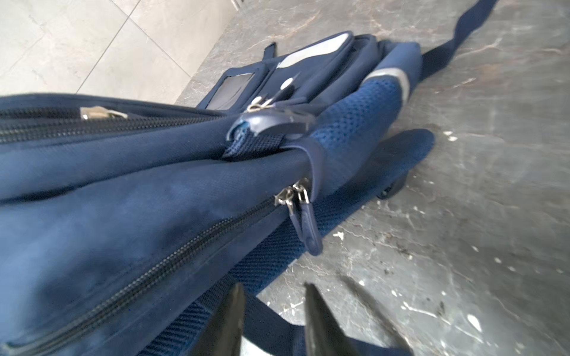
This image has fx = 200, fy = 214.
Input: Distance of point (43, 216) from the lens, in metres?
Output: 0.068 metres
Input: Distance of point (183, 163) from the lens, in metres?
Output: 0.092 metres
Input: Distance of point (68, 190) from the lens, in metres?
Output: 0.077 metres
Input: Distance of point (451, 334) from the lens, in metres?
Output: 0.151 metres
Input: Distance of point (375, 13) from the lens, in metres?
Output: 0.311 metres
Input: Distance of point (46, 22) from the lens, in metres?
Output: 0.444 metres
